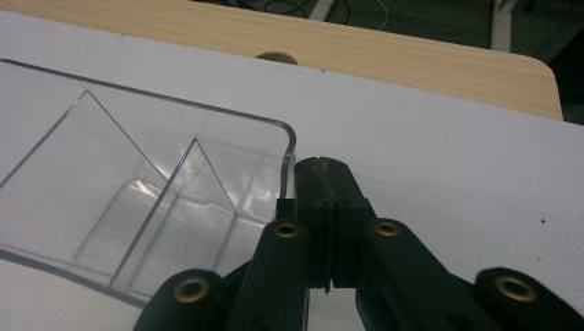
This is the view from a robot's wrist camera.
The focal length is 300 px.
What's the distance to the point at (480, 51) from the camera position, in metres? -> 0.286 m.
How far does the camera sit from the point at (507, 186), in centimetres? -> 18.9 cm.
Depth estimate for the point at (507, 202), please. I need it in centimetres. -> 18.5 cm.
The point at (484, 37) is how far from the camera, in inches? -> 48.7 in.
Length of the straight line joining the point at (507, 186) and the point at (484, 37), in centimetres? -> 135.4 cm.
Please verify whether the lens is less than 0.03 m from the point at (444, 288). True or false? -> False.
